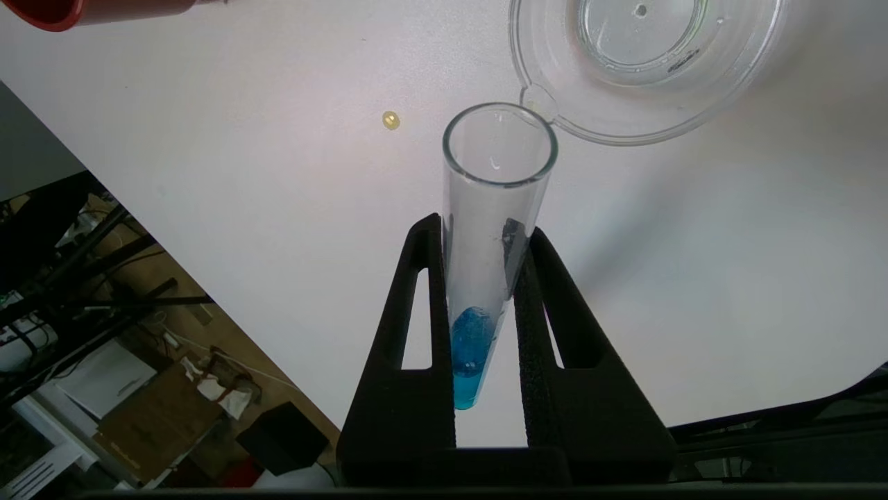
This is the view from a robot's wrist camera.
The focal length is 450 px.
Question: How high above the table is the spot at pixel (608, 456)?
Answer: About 7.1 in

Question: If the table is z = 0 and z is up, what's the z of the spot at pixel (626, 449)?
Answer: About 7.0 in

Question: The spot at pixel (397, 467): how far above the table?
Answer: About 7.6 in

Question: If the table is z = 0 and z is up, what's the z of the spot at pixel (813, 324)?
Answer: About 0.0 in

